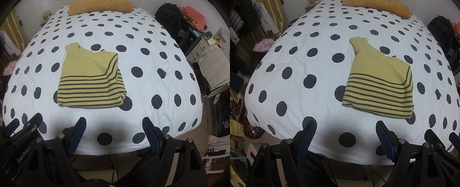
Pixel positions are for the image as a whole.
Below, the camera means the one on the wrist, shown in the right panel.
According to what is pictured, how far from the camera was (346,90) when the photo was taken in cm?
31.3

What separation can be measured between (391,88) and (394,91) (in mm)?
15

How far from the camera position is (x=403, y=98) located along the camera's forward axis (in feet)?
0.935

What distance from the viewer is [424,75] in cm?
37.0

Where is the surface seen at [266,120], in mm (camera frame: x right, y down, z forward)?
(-356, 121, 308)

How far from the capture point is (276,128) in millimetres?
303

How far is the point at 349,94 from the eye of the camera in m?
0.306

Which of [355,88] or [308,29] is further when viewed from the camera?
[308,29]

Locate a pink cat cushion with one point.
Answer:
[263, 44]

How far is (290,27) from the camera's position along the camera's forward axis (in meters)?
0.549

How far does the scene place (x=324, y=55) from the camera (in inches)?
16.30

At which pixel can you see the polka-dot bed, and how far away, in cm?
(301,66), 39.3 cm

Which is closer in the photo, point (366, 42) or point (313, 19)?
point (366, 42)

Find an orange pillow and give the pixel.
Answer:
(377, 3)

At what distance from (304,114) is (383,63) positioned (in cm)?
34.5

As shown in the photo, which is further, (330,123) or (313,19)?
(313,19)

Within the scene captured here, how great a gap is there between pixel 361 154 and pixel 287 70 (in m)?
0.482

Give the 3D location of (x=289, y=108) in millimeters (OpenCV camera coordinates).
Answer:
(-212, 56, 320)

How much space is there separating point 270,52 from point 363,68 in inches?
23.64

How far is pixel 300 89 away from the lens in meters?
0.349
